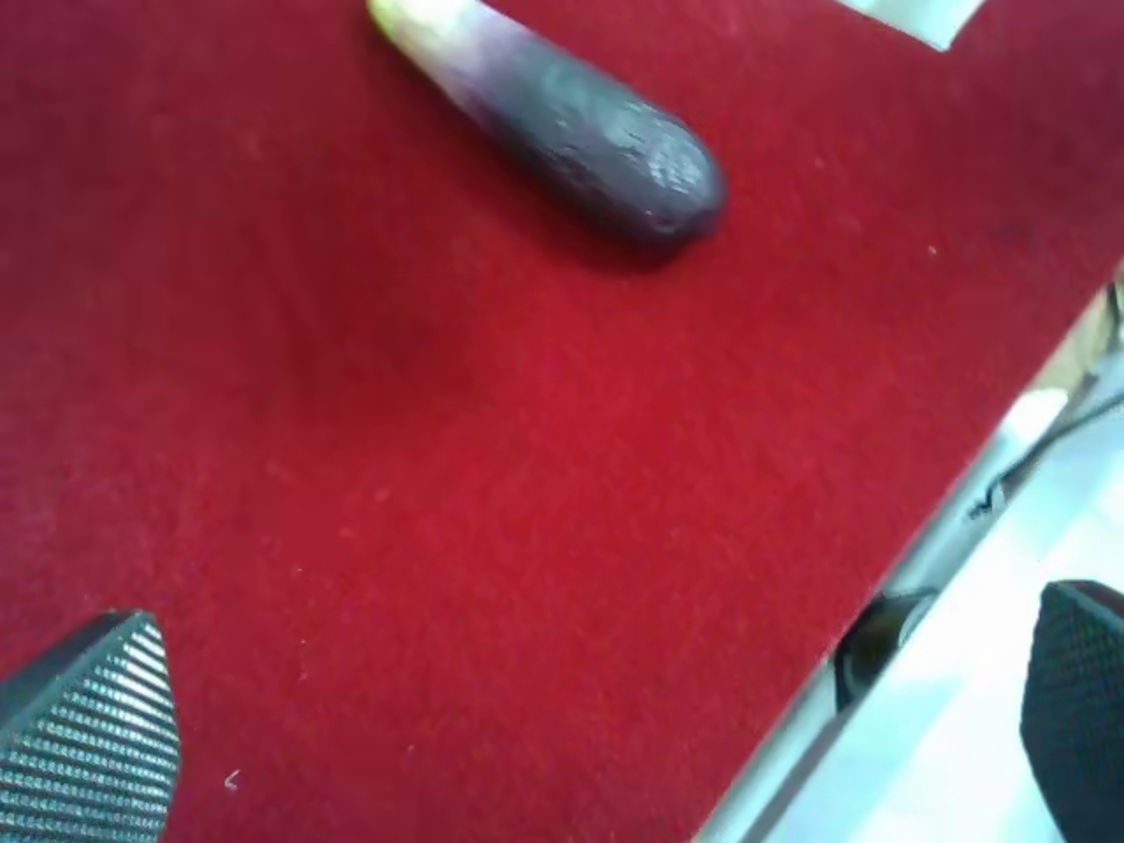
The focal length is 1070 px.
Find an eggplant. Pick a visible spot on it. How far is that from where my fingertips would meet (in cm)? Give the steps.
Where the fingertips would meet: at (600, 673), depth ≈ 12.0 cm
Eggplant: at (582, 132), depth ≈ 35.9 cm
Ahead = object depth - fingertip depth = 35.9 - 12.0 = 23.9 cm
Right of the fingertips ≈ 0.1 cm
Down from the fingertips ≈ -12.6 cm
Total distance = √(ahead² + right² + down²) = √(23.9² + 0.1² + (-12.6)²) = 27.0 cm
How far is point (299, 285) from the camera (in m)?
0.38
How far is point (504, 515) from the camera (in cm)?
36.5
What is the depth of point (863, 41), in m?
0.42
